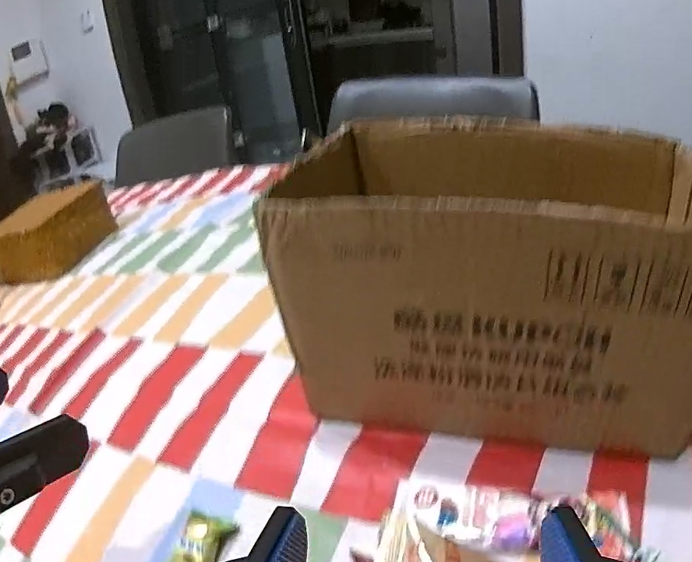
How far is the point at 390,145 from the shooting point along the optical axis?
331 millimetres

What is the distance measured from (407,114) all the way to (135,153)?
606 millimetres

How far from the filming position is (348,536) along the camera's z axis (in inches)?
9.00

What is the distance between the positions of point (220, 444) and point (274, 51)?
5.383 ft

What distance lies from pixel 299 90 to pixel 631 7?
1.100 m

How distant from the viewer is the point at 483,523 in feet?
0.683

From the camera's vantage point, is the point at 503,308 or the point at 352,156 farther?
the point at 352,156

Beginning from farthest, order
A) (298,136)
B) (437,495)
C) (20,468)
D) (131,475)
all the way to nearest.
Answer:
1. (298,136)
2. (131,475)
3. (437,495)
4. (20,468)

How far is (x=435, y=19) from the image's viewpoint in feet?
4.807

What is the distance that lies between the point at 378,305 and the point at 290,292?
1.83 inches

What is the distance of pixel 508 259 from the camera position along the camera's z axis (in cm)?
18.9

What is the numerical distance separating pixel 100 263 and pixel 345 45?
318.0 centimetres

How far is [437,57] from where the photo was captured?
1541 millimetres

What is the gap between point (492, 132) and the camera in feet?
0.979

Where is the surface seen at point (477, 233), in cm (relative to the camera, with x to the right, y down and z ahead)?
(5.2, -2.0, 18.8)

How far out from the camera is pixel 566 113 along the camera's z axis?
48.24 inches

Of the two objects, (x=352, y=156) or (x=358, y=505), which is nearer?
(x=358, y=505)

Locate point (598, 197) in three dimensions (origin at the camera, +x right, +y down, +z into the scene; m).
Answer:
(0.166, -0.064, 0.292)

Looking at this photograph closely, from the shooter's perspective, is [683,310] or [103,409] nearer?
[683,310]

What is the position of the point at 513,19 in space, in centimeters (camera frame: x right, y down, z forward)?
(41.9, -75.5, 114.6)

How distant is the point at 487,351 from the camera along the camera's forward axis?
0.220 meters

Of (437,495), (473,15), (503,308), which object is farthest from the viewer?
(473,15)

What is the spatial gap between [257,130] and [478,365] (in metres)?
1.794
